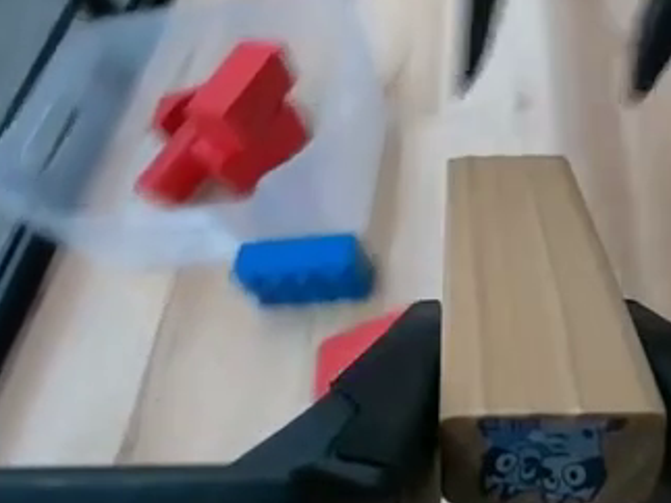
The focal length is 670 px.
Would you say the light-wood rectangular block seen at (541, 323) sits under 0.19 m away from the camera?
Yes
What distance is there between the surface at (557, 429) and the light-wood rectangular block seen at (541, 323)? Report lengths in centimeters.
1.7 cm
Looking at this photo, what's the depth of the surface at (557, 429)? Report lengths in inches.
2.8 in
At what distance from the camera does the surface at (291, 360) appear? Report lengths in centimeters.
35.3 cm
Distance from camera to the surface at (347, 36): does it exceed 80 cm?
No
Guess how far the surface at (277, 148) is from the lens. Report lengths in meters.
0.411 m
